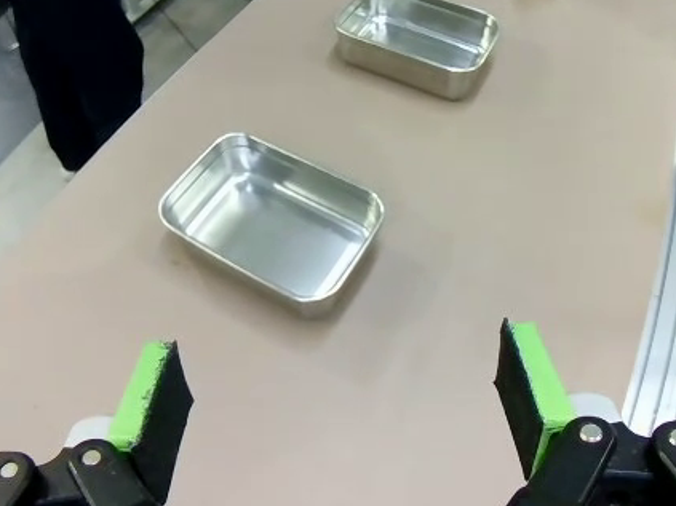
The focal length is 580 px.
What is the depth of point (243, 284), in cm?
52.0
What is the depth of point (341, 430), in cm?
43.5
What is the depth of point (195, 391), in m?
0.454
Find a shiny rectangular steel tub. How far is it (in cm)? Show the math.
Position in the image: (269, 214)
Edge pixels: (194, 165), (355, 264)
Size in the image = sqrt((355 - 194)^2 + (264 - 165)^2) = 189 px
Actual size: about 17.9 cm
Distance = focal length * actual size / size in the image = 580 * 17.9 / 189 = 54.9 cm
